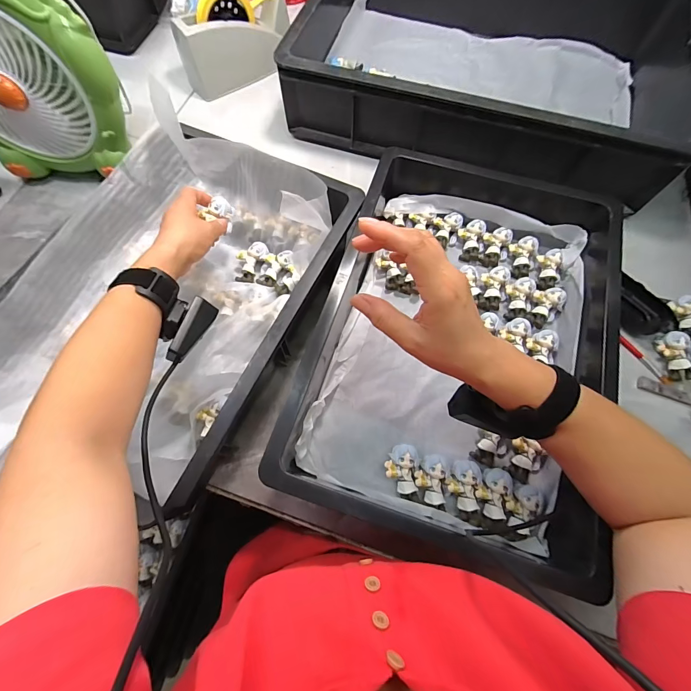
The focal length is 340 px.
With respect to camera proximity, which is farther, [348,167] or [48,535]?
[348,167]

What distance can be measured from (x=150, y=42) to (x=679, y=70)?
871 millimetres

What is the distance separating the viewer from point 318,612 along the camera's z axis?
0.227 meters

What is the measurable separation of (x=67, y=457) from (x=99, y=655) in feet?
0.348

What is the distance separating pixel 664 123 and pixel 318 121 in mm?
502

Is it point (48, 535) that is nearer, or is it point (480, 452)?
point (48, 535)

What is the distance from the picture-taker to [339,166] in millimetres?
560

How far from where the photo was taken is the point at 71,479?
201mm

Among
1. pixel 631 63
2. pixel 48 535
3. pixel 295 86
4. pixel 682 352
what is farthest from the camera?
pixel 631 63

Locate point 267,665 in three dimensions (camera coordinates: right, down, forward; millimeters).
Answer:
(-43, 176, 187)

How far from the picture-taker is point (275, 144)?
556 mm

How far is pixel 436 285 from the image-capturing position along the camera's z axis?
0.236m

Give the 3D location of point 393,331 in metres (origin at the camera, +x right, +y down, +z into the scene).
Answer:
(0.037, -0.011, 0.260)

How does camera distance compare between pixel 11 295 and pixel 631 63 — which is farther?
pixel 631 63

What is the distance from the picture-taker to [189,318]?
13.62 inches

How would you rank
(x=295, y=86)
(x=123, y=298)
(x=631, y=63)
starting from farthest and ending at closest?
(x=631, y=63)
(x=295, y=86)
(x=123, y=298)

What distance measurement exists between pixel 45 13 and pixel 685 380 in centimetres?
82.0

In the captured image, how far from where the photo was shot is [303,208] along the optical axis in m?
0.407

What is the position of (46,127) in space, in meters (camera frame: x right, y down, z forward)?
(-0.397, -0.290, 0.450)

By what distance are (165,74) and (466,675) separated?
916 millimetres

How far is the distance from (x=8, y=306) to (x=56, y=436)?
0.817 feet

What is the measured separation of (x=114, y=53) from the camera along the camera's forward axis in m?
0.618

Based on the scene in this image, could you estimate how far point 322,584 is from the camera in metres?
0.250
